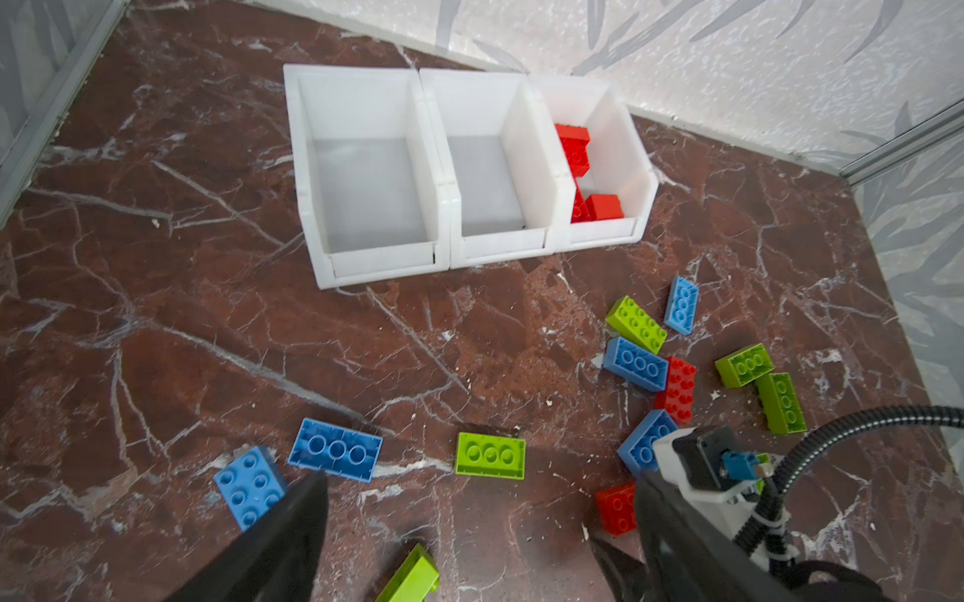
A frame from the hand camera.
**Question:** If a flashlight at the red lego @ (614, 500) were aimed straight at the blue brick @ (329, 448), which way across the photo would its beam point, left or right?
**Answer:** left

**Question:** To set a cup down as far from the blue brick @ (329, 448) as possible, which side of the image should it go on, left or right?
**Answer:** right

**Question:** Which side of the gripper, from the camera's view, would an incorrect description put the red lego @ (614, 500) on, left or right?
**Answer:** left

